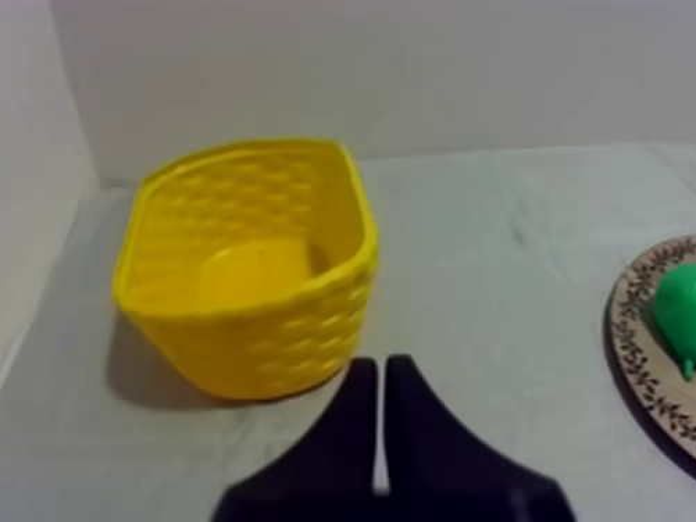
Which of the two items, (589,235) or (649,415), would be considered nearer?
(649,415)

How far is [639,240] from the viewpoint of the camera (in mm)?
518

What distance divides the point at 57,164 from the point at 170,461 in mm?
431

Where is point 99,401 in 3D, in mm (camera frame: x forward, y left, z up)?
(417, 215, -121)

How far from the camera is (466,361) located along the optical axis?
42.1cm

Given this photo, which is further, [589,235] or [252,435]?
[589,235]

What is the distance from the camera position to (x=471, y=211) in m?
0.587

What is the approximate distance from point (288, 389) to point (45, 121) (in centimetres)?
46.0

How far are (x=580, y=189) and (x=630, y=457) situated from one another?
369 millimetres

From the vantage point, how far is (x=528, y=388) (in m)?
0.393

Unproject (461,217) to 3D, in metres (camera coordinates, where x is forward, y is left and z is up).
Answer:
(0.581, -0.125, 0.048)

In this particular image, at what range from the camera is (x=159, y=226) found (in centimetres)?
47.5

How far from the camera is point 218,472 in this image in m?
0.360

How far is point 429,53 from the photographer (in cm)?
63.0

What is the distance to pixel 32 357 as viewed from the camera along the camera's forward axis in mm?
463

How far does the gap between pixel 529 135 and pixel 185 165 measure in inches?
17.97

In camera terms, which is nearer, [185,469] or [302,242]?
[185,469]

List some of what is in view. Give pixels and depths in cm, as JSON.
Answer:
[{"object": "yellow woven basket", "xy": [249, 265], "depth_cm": 53.7}]
